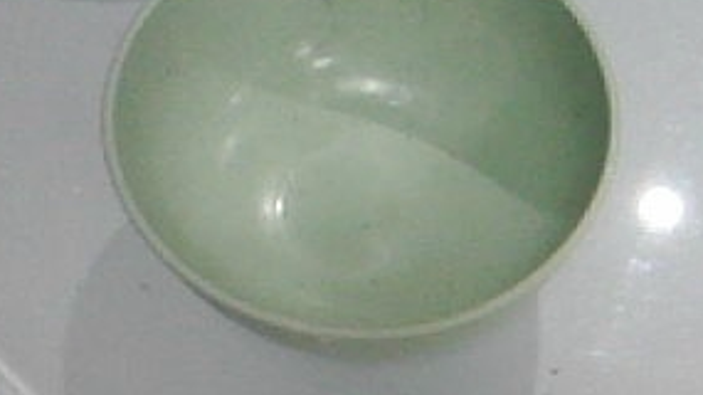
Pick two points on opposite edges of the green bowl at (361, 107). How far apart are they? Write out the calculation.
Real size ~ 12.7 cm
Opposite edges: (107, 125), (608, 125)
Size in pixels = 608 - 107 = 501 px
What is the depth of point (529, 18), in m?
0.342
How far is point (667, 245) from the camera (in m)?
0.377
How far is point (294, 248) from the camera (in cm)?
35.6
